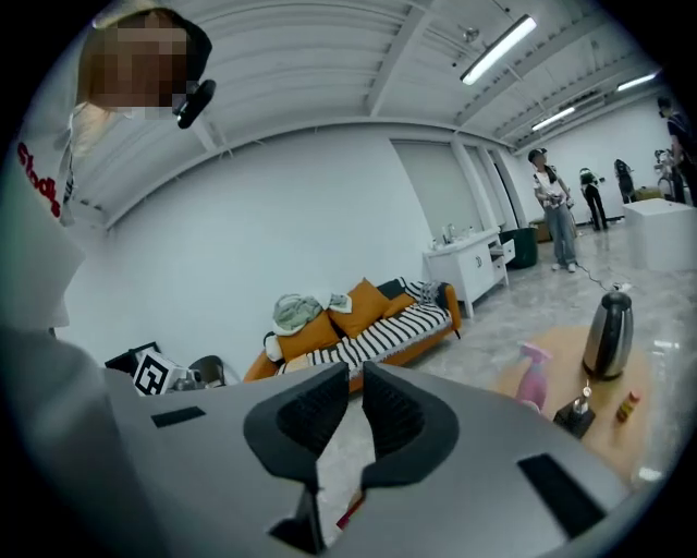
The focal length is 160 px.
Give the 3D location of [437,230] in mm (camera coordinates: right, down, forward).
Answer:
(1349, -705, 2282)

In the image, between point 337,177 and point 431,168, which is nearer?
point 337,177

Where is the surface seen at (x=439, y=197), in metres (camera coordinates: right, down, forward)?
(1.490, -1.295, 2.353)

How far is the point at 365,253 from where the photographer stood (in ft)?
6.15

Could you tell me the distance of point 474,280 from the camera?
1646mm

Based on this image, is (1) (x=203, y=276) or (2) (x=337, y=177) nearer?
(1) (x=203, y=276)

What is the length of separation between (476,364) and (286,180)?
8.502ft

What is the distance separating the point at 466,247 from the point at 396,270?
851 mm

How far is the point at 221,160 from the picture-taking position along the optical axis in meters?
1.51

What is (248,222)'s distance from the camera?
160.9cm

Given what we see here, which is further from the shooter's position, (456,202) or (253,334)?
(456,202)

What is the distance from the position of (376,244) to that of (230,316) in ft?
6.00

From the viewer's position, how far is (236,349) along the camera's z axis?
5.005 ft

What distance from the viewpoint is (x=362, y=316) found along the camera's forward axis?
1.52 m

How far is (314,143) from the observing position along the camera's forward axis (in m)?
1.77

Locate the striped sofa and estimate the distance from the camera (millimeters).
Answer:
(367, 335), 1373 millimeters

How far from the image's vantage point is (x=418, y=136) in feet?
7.26

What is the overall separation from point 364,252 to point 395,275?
478 millimetres
